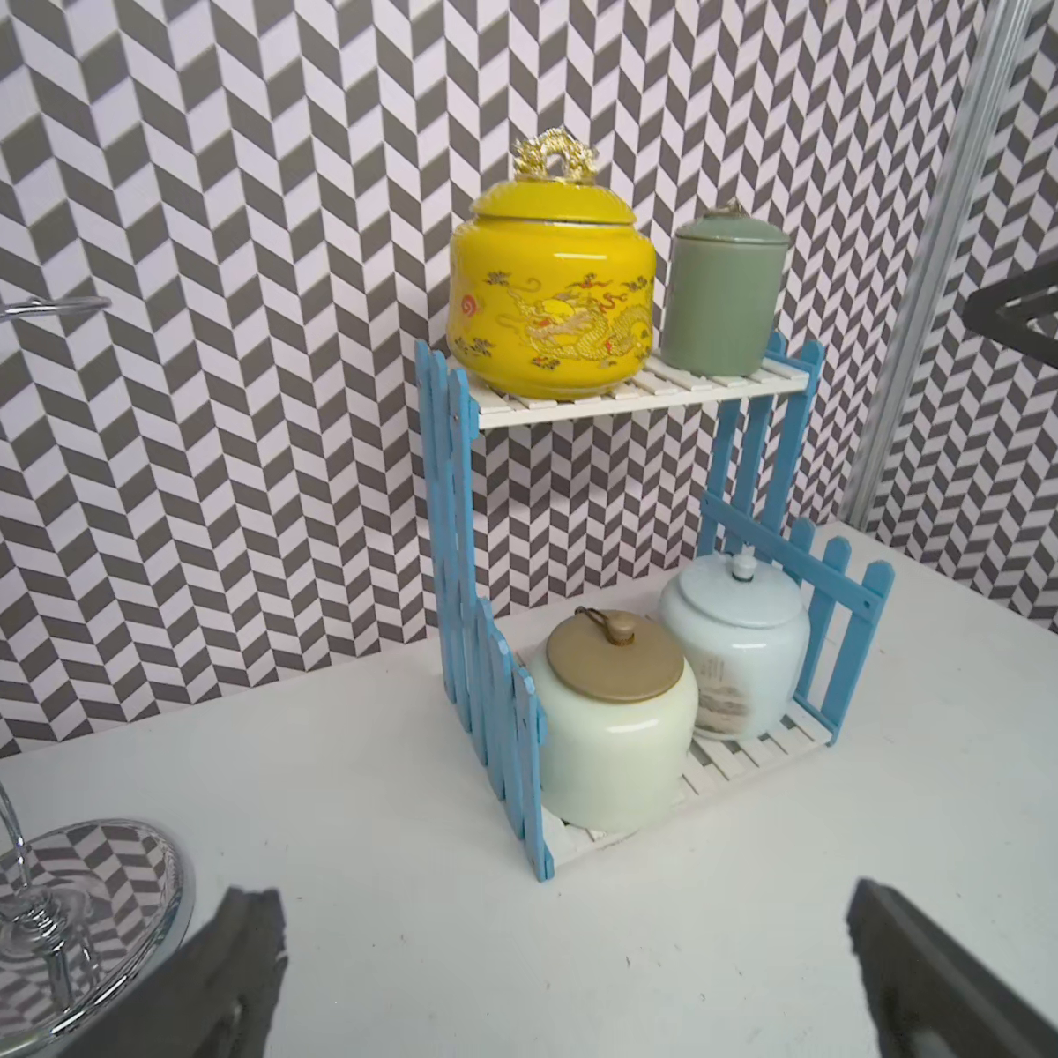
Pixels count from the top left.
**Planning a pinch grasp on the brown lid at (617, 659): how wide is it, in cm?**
6.0

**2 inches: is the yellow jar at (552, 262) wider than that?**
Yep.

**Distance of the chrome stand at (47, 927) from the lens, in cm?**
35.2

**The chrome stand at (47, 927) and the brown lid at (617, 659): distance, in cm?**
38.3

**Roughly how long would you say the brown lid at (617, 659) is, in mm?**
93

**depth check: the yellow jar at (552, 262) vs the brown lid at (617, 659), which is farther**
brown lid

